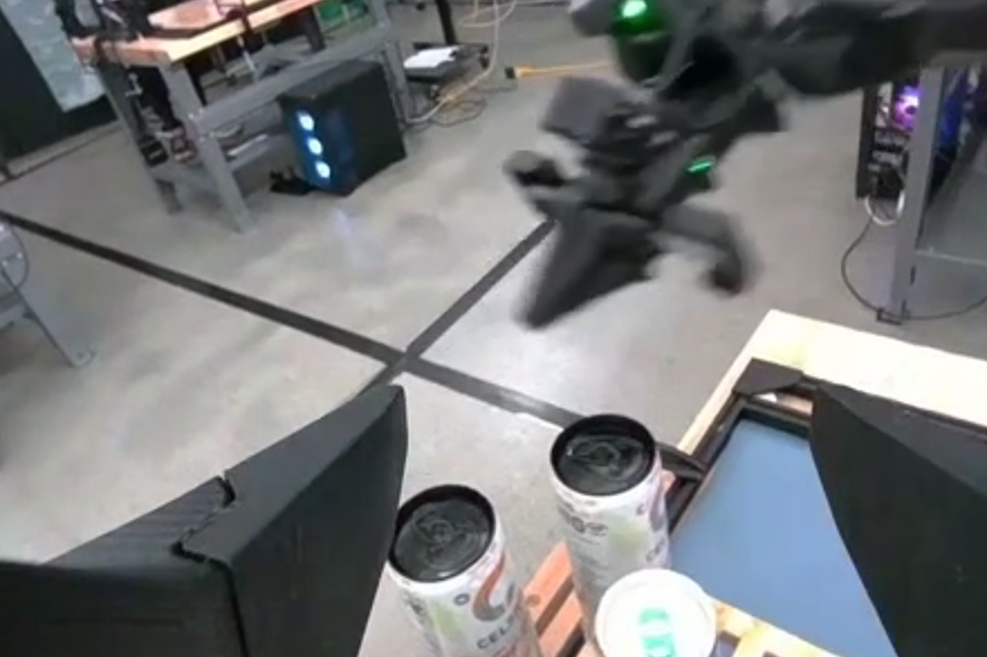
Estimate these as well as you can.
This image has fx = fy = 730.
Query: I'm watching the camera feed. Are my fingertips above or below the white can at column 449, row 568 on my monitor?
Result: above
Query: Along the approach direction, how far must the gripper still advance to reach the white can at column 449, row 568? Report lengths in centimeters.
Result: 17.8
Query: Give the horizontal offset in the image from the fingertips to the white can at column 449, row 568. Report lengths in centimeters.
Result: left by 5.5
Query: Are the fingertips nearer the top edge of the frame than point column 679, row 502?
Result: yes
